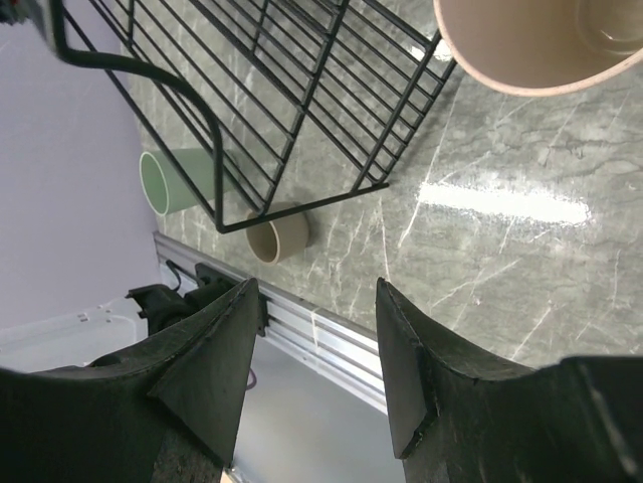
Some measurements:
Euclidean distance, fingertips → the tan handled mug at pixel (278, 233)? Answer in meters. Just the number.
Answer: 0.263
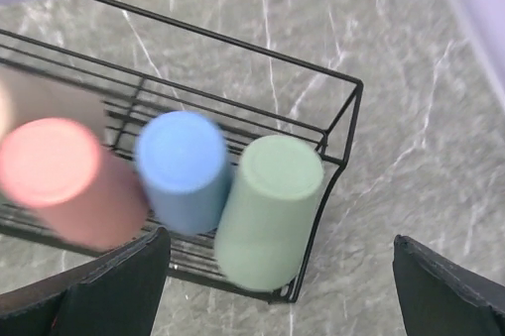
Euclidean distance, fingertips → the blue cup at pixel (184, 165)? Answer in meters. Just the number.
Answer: 0.140
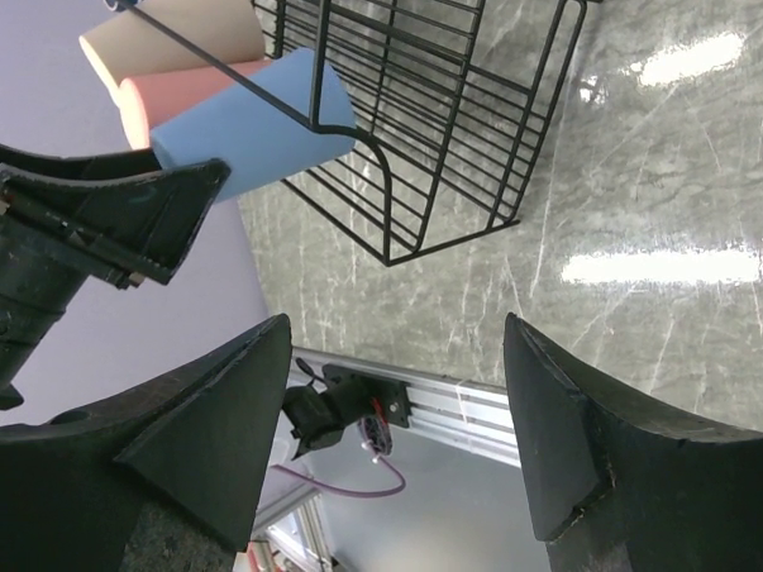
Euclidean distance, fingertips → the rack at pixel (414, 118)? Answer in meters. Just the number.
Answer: 0.427
